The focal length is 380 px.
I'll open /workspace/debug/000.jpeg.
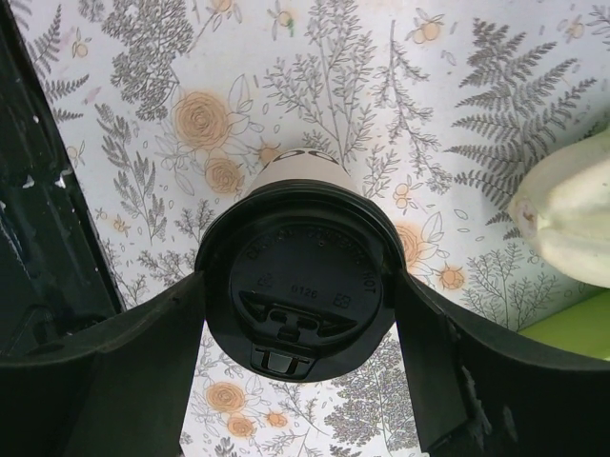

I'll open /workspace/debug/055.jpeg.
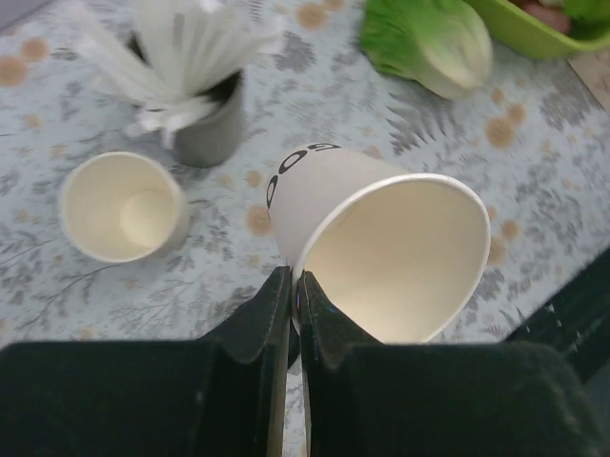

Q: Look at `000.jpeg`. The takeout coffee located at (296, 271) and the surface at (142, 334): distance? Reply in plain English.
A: Going straight from the takeout coffee located at (296, 271) to the surface at (142, 334) covers 2.7 in.
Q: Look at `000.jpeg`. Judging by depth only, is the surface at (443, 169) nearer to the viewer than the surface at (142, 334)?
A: No
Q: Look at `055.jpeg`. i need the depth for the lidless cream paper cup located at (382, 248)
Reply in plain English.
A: The lidless cream paper cup located at (382, 248) has a depth from the camera of 8.1 in.
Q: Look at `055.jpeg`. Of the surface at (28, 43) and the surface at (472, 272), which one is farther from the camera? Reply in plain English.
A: From the camera's viewpoint, the farther of the surface at (472, 272) and the surface at (28, 43) is the surface at (28, 43).
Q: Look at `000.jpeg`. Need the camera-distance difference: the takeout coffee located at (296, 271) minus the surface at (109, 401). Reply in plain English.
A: The difference in camera distance, the takeout coffee located at (296, 271) minus the surface at (109, 401), is 2.8 in.
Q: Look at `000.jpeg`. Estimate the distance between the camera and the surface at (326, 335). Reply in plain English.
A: From the look of it, the surface at (326, 335) is 6.1 in from the camera.
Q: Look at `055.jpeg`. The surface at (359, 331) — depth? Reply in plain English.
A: Along the camera's viewing axis, the surface at (359, 331) is 3.4 in out.
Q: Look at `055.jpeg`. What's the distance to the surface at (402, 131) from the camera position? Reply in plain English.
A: From the look of it, the surface at (402, 131) is 20.3 in from the camera.
